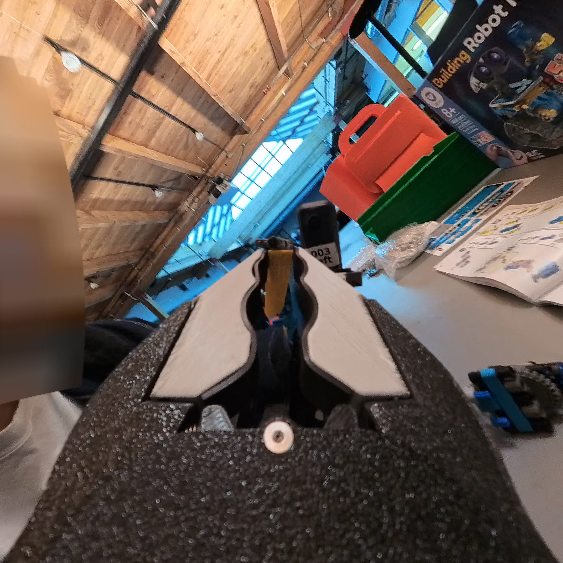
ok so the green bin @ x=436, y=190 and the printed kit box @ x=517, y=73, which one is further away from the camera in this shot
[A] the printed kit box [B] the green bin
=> B
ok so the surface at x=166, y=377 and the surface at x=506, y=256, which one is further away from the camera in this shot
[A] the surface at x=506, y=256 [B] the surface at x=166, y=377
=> A
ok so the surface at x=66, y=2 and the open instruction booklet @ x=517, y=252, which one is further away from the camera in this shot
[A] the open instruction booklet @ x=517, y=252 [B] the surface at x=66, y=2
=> B
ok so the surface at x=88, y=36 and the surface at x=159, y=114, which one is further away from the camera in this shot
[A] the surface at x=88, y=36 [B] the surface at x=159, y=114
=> B
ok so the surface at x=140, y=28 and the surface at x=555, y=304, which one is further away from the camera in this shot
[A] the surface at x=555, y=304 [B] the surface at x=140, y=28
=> B
